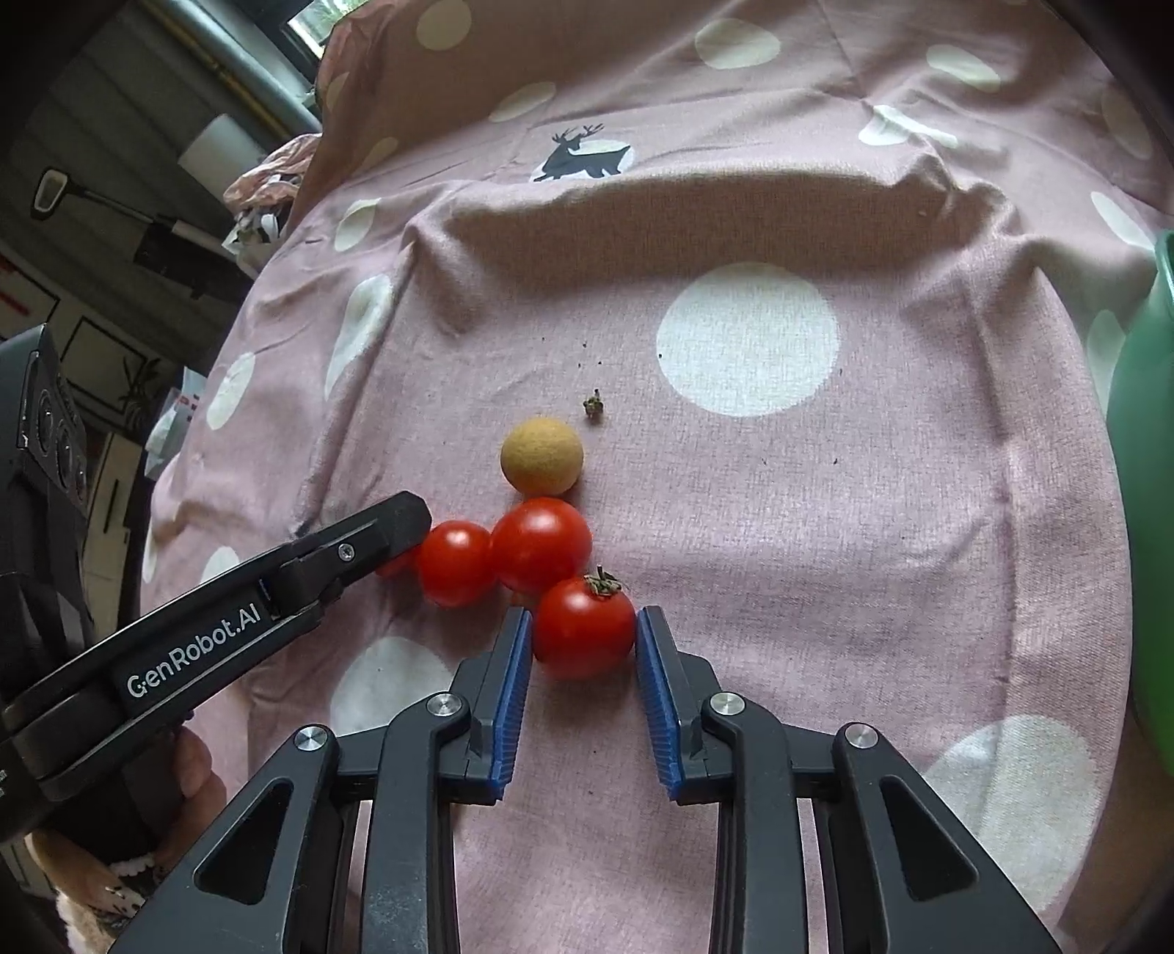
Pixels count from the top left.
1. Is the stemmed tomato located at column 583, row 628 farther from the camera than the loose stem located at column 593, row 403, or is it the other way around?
loose stem
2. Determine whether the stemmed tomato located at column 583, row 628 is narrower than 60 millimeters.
Yes.
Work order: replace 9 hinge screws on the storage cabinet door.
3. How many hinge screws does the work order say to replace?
The work order says to replace 9 hinge screws.
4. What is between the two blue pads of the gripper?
A red tomato with a green stem is between the blue pads.
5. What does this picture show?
It shows a robotic gripper reaching for small red tomatoes on a pink cloth with white spots.
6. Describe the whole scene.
A pink cloth with white spots and a dark deer print is spread out, with several red tomatoes and a round tan object lying on it. A black gripper with blue pads is positioned around one of the tomatoes, and a second hand-held device marked GenRobot.AI comes in from the left. A green container is partly visible at the right, and a dim, cluttered room can be seen in the background.
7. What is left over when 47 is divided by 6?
The remainder is 5.
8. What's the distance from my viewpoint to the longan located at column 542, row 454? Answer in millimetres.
136
